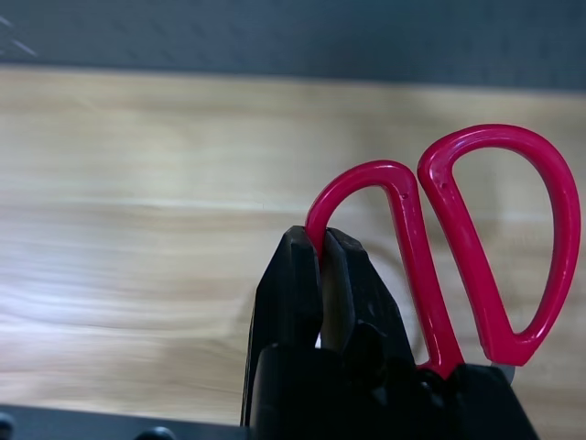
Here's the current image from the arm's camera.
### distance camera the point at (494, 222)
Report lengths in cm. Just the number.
21.7

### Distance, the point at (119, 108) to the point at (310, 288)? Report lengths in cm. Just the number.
22.9

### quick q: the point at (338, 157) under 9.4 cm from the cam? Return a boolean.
False

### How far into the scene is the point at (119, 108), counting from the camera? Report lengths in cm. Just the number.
25.3

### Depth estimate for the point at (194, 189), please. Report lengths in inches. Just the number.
9.1

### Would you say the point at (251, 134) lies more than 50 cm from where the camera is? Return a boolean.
False

